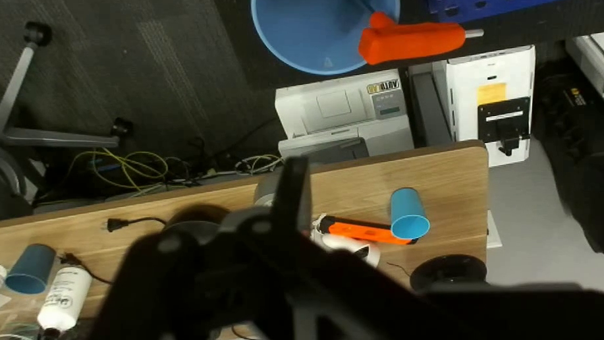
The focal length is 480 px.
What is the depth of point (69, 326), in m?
1.054
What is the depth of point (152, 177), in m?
1.861
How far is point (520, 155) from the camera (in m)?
1.368
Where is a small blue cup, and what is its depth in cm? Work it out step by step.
Location: (411, 224)
Edge pixels: (410, 188), (410, 239)
Size in pixels = 239 - 188 = 51 px
Physical size ≈ 9.8 cm
Depth = focal length * physical size / size in pixels = 480 * 9.8 / 51 = 92.2 cm
